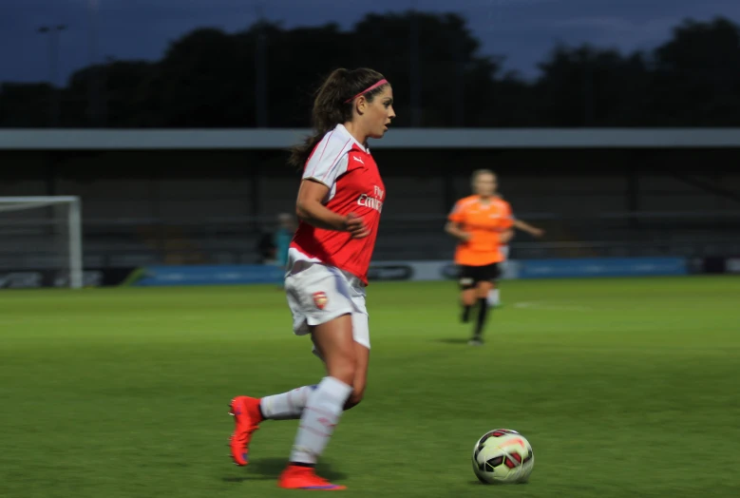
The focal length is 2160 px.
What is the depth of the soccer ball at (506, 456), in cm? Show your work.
Edge pixels: (471, 456), (534, 456)
True span ≈ 29.3 cm
Apparent span = 534 - 471 = 63 px
Depth = focal length × true span / apparent span = 2160 × 29.3 / 63 = 1004.6 cm
